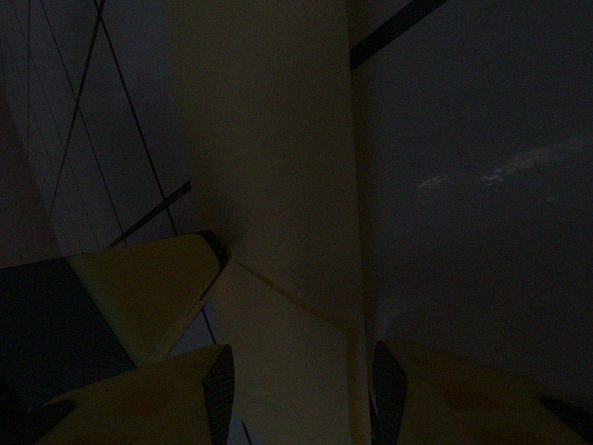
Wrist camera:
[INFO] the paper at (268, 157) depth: 4 inches
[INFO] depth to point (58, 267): 4 inches
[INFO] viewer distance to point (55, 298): 4 inches
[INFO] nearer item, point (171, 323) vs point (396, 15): point (396, 15)
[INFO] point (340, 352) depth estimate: 4 inches
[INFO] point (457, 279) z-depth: 3 inches
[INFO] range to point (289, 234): 4 inches
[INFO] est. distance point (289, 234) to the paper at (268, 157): 1 inch
